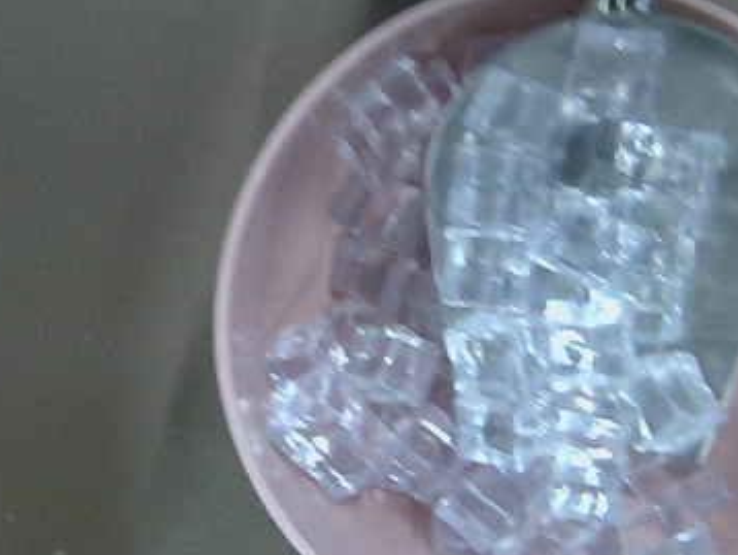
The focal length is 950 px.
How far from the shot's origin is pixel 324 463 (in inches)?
12.13

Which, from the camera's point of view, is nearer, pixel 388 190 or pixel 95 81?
pixel 388 190

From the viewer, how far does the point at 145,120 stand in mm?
352

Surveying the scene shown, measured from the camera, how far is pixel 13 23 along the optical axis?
0.34 meters

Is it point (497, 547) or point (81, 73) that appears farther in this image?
point (81, 73)

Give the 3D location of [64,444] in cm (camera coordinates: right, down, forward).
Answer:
(-11.6, 6.4, 35.7)

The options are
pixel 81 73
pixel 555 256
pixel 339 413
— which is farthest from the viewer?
pixel 81 73

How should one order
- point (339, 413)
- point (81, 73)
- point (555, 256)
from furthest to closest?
point (81, 73), point (339, 413), point (555, 256)

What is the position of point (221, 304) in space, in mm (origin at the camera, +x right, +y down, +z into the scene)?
(-41, 8, 264)

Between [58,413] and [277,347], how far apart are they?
0.328 feet

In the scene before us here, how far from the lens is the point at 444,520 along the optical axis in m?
0.33

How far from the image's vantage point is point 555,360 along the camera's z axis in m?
0.29

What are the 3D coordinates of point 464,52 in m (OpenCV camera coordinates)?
(0.029, -0.070, 0.296)

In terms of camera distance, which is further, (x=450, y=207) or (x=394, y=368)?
(x=394, y=368)

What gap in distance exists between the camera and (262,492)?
0.27m

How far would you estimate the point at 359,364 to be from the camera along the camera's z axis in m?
0.32

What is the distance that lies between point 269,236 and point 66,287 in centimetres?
9.9

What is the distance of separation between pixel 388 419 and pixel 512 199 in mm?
84

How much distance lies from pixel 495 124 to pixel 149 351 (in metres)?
0.16

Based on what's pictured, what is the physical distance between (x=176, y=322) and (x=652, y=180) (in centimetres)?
17.7

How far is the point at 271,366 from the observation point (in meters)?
0.31

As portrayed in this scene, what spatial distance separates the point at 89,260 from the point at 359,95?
5.07 inches

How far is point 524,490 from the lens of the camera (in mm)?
300
